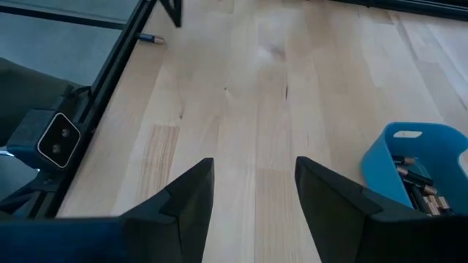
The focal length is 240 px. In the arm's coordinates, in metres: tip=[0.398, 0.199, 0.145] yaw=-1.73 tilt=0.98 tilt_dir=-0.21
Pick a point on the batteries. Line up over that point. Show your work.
Batteries: pixel (417, 179)
Where the gripper would land: (232, 239)
Error right in the picture ≈ 0.210 m
Error up in the picture ≈ 0.066 m
Picture right, in the arm's axes = (cos(yaw), sin(yaw)) = (cos(-1.73), sin(-1.73)) = (-0.159, -0.987)
Picture up, in the arm's axes = (-sin(yaw), cos(yaw)) = (0.987, -0.159)
Move = error right · picture right + error up · picture up = 0.210 · (-0.159, -0.987) + 0.066 · (0.987, -0.159) = (0.032, -0.218) m
Goal = tip + move = (0.398, 0.199) + (0.032, -0.218) = (0.430, -0.019) m
Distance to move = √(0.032² + (-0.218)²) = 0.220 m
Lined up to begin with (within 0.02 m)? 0.220 ≥ 0.02, so no
